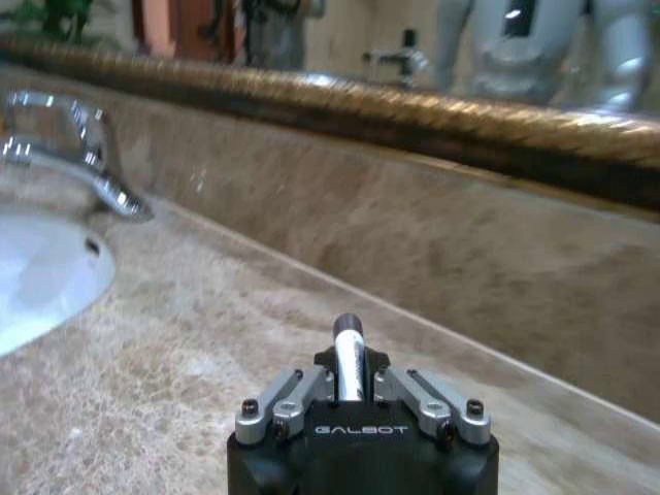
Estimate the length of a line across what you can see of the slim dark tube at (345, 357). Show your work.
Physical span ≈ 1.7 cm
Opposite edges: (335, 358), (365, 356)
Span in the image = √((365 − 335)² + (358 − 356)²) = 30 px
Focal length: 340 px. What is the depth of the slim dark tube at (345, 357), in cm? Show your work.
Depth = focal length × physical span / span in the image = 340 × 1.7 / 30 = 19.3 cm
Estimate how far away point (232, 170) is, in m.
0.484
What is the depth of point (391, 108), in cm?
33.5
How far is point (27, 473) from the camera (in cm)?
19.6
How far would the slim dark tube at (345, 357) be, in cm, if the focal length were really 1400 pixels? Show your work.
Depth = focal length × physical span / span in the image = 1400 × 1.7 / 30 = 79.3 cm
